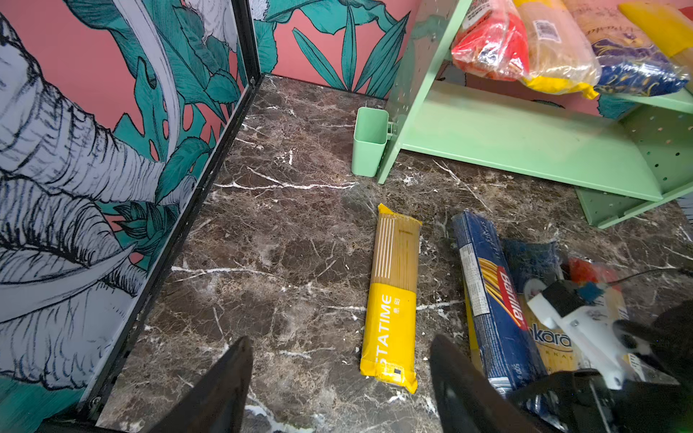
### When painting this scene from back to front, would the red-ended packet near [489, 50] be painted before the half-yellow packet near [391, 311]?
no

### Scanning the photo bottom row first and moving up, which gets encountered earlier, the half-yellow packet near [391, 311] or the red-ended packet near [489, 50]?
the half-yellow packet

